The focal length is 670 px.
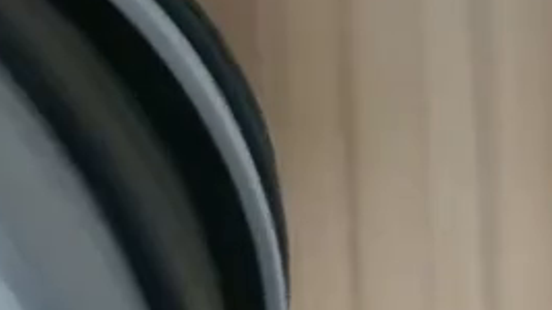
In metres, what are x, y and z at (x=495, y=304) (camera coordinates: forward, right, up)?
(0.228, 0.069, -0.049)

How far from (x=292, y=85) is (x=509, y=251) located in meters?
0.085

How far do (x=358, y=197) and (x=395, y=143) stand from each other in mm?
19

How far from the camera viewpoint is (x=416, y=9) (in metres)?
0.208

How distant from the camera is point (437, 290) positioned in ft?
0.739

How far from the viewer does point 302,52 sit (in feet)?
0.684

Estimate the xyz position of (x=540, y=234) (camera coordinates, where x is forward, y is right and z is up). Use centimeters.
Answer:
(22.4, 7.9, -2.5)

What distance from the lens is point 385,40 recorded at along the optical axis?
0.687 feet

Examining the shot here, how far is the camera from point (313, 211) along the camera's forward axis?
21.8cm

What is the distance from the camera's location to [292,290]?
0.223m

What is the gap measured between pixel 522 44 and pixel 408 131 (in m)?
0.038

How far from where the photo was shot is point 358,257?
222 mm

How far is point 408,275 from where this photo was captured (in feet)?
0.735

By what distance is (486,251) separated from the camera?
22.4 cm

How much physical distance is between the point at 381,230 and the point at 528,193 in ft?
0.143

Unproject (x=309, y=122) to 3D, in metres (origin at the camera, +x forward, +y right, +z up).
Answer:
(0.213, 0.009, 0.009)
